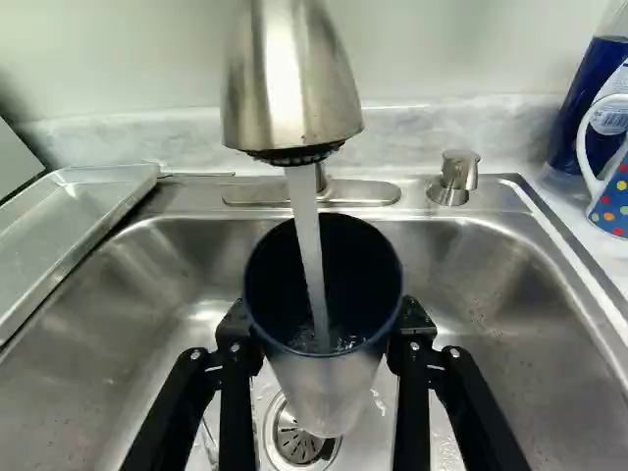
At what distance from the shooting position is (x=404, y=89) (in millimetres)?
333

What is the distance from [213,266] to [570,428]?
1.516ft

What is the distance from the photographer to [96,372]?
288 mm

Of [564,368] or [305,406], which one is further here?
[564,368]

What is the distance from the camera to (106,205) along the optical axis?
361mm

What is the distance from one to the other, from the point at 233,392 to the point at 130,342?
34.0cm

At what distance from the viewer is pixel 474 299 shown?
0.332 m

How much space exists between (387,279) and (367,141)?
0.285 metres

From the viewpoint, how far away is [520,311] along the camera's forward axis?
0.269 metres

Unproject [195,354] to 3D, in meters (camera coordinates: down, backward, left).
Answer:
(0.056, -0.119, 0.065)

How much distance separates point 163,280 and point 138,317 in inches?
2.43

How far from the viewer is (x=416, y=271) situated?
1.126 feet

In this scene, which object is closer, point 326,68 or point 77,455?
point 326,68

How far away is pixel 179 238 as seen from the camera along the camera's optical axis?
0.353 metres

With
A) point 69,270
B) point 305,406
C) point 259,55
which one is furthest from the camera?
point 69,270

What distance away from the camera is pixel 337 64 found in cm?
7.9

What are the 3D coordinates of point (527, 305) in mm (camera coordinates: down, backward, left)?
(69, -259, -230)

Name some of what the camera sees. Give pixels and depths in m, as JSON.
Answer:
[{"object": "cup", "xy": [324, 388], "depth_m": 0.112}, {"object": "sink basin", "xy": [491, 325], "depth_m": 0.327}, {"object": "faucet", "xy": [289, 82], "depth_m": 0.073}, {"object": "blue bottle", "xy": [576, 106], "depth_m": 0.258}]
